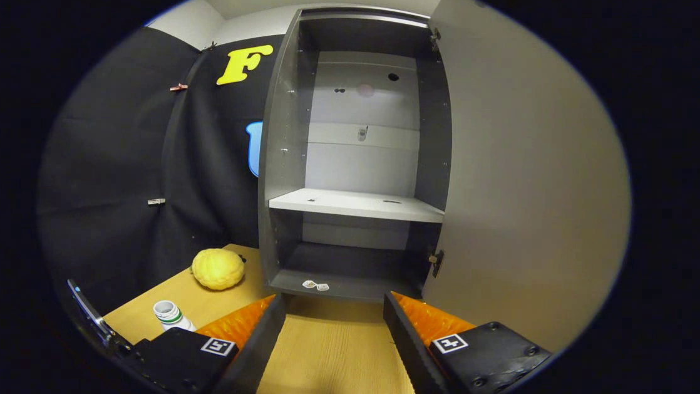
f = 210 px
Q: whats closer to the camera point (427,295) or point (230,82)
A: Should be point (427,295).
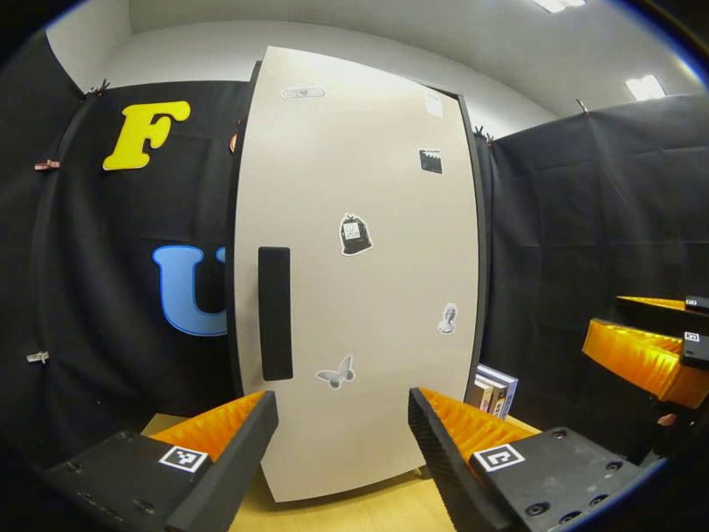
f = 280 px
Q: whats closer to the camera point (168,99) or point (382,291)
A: Should be point (382,291).
